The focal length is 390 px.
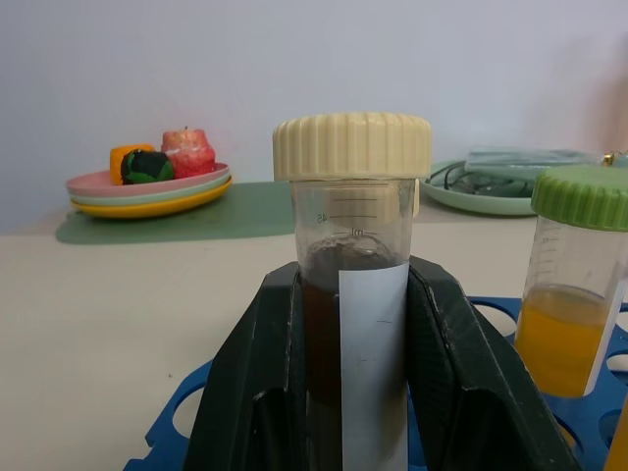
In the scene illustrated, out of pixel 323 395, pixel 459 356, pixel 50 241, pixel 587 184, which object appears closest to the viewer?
pixel 459 356

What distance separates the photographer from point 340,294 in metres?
0.08

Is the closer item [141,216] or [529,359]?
[529,359]

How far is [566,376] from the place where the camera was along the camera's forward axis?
0.13 m

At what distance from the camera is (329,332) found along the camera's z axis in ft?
0.26

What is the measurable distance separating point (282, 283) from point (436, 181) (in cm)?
44.4

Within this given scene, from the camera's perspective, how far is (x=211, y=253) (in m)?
0.35

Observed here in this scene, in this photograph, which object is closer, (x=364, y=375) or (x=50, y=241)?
(x=364, y=375)

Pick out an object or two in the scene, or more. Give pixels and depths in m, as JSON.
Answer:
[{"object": "cream-capped tube", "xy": [350, 245], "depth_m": 0.076}]

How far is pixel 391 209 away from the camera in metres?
0.08

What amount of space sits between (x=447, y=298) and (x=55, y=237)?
0.47 m

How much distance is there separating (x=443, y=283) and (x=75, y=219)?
20.35 inches

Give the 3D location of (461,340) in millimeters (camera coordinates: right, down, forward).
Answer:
(24, 17, 62)

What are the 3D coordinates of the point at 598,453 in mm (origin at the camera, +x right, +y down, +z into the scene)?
(80, 61, 108)

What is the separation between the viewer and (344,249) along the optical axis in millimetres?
76

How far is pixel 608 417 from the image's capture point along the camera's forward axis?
0.12m

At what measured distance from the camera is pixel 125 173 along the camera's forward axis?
45.5cm
